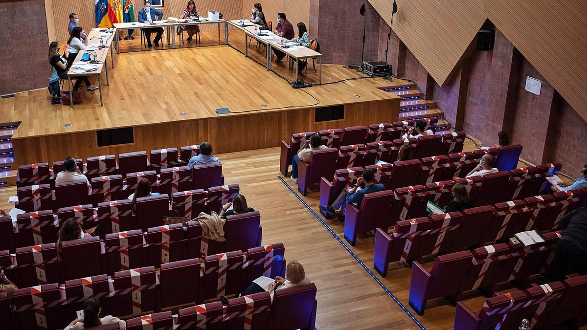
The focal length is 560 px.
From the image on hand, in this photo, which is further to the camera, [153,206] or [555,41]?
[555,41]

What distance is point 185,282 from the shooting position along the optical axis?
4.45 m

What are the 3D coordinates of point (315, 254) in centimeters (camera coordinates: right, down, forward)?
(23, 93, 578)

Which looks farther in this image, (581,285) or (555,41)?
(555,41)

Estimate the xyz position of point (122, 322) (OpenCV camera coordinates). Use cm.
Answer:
(-116, 106, 375)

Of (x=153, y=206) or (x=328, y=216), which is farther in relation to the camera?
(x=328, y=216)

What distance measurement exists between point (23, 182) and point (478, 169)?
530 cm

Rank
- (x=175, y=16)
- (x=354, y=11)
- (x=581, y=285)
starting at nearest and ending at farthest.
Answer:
1. (x=581, y=285)
2. (x=354, y=11)
3. (x=175, y=16)

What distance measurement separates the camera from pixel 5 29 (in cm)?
922

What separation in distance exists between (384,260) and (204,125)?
4129mm

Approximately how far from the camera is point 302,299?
13.7 feet

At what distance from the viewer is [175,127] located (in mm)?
8352

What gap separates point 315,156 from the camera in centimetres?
678

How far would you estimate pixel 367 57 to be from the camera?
458 inches

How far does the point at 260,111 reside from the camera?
869cm

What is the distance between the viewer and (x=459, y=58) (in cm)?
918

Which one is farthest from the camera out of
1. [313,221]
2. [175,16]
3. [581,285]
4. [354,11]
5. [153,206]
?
[175,16]

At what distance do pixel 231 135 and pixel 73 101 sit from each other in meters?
2.66

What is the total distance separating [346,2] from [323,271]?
23.8 ft

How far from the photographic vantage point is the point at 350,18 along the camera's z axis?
1135cm

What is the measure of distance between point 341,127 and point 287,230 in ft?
11.8

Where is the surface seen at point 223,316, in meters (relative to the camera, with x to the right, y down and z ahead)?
(-0.50, 1.07, 3.93)

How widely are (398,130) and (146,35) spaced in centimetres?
718
